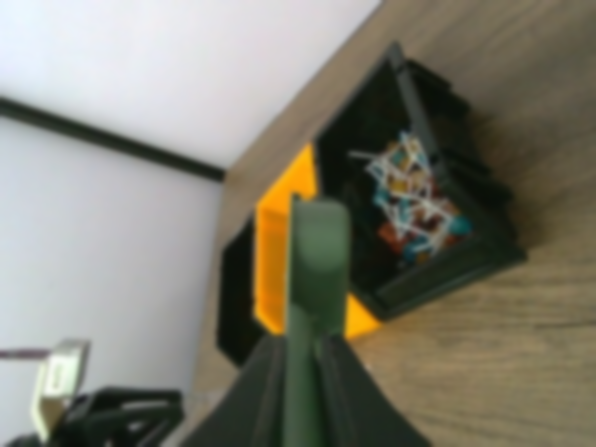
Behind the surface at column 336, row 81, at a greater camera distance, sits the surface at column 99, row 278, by 24.0 cm.
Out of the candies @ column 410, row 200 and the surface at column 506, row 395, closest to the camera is the surface at column 506, row 395.
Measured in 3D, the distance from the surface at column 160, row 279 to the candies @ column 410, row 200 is 67.4 cm.
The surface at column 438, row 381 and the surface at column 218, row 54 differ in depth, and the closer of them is the surface at column 438, row 381.
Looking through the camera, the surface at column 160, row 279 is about 82.4 cm away.
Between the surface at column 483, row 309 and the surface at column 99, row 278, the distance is 75.1 cm.
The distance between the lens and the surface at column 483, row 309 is 24.7 cm.
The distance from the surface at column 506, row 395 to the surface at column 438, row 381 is 5.1 cm.
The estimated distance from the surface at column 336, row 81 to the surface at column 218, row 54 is 21.7 cm.
